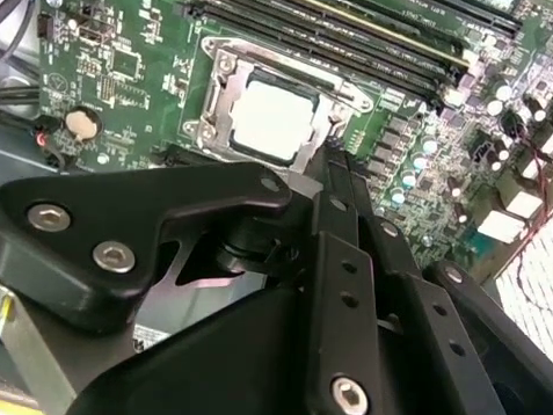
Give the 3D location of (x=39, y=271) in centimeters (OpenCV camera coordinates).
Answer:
(-3.5, 0.9, 6.9)

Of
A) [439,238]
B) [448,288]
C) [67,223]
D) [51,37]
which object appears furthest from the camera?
[439,238]

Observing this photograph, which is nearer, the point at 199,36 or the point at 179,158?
the point at 199,36

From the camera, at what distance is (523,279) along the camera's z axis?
0.838 ft

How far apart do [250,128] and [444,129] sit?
0.115 meters

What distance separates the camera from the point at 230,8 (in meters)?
0.242

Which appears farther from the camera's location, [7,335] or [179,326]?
[179,326]

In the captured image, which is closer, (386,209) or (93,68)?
(93,68)

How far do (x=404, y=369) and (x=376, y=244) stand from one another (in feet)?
0.125

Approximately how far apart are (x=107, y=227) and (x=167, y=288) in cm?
2.3

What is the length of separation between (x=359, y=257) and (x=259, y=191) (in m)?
0.028

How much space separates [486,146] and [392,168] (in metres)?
0.056

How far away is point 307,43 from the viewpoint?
0.806 feet

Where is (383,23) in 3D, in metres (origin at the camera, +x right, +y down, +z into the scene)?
(0.055, -0.094, 0.232)

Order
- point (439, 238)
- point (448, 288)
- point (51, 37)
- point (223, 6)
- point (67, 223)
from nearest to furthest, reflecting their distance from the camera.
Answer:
point (67, 223)
point (448, 288)
point (223, 6)
point (51, 37)
point (439, 238)

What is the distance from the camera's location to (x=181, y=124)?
0.291 m

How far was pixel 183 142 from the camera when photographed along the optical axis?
0.298 metres

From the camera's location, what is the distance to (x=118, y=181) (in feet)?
0.293

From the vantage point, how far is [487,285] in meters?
0.285

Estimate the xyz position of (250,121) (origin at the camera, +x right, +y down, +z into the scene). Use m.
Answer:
(-0.015, -0.051, 0.274)

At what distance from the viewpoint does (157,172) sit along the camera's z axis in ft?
0.319

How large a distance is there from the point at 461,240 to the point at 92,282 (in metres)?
0.290

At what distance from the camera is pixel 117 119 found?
0.297 meters
